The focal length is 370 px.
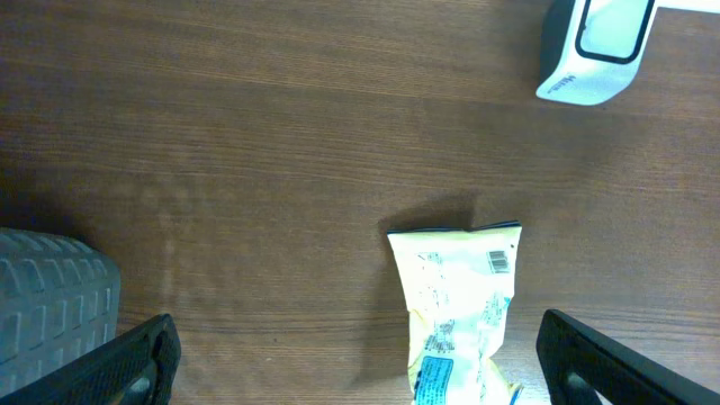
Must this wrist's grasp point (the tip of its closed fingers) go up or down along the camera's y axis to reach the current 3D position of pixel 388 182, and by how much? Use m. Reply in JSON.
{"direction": "up", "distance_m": 0.057}

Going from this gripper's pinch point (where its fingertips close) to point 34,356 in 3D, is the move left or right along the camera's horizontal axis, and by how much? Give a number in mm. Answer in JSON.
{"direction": "left", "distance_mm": 212}

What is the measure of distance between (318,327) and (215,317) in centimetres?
10.8

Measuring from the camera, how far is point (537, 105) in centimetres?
44.1

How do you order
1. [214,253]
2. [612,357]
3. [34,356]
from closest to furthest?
[612,357]
[34,356]
[214,253]

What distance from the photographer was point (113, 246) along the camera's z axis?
1.222ft

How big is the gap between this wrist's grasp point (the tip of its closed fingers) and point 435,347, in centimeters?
29.0

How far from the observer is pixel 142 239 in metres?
0.376

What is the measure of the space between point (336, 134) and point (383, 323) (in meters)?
0.214

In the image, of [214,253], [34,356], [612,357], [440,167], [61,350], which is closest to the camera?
[612,357]

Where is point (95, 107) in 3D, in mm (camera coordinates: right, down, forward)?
(-282, -102, 383)

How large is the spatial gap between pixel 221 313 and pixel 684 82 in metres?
0.632

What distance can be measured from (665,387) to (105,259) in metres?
0.425

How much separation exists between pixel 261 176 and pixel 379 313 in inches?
7.74

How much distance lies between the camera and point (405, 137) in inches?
16.48

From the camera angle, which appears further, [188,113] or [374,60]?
[374,60]

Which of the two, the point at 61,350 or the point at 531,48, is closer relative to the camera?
the point at 61,350

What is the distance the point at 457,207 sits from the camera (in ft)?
1.372

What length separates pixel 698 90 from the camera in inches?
18.45

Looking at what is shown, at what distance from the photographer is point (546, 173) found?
0.434 meters

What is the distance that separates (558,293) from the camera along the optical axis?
0.423 metres

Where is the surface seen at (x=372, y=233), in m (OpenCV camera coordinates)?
(0.012, 0.033, 0.404)

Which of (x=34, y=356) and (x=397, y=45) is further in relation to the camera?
(x=397, y=45)

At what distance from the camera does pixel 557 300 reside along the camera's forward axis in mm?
422

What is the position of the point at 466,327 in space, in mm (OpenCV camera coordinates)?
(101, 120, 353)

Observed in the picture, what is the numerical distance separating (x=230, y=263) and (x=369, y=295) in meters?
0.152

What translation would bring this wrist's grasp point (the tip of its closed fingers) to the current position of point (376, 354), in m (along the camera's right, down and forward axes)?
(0.017, 0.129, 0.298)
